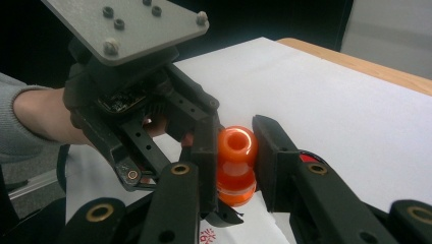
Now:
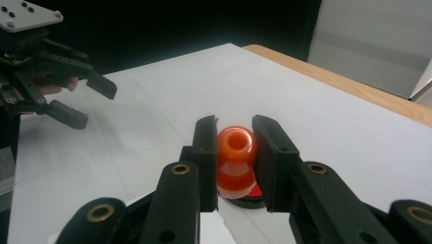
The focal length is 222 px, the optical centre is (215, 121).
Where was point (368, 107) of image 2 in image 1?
[427, 101]
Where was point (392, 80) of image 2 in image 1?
out of view
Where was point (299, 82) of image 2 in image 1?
[342, 76]
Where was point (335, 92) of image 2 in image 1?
[385, 85]
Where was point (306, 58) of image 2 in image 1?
[339, 48]
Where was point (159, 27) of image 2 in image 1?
hidden
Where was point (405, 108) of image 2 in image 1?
out of view
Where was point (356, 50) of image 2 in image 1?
[397, 40]
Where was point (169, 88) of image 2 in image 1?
[206, 84]
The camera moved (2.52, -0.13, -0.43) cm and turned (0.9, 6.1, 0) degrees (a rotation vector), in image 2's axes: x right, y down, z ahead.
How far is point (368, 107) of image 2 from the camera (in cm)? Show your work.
Match in image 1: (427, 101)
Lens distortion: small
Corrected for the turn = (427, 101) rotated by (-0.9, -6.1, 0) degrees = (386, 106)
Parallax in x = 386 - 368 = 18 px
Pixels from centre = 386 - 215 = 171 px
Depth = (focal length * move right - pixels from centre * move ahead) / parallax = (222 * 2.52 - 171 * (-0.43)) / 18 = (559.44 - (-73.53)) / 18 = 632.97 / 18 = 35.2 cm
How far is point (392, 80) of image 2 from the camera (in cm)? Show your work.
Match in image 1: out of view, so can't triangulate
Depth by eye ≈ 140.1 cm
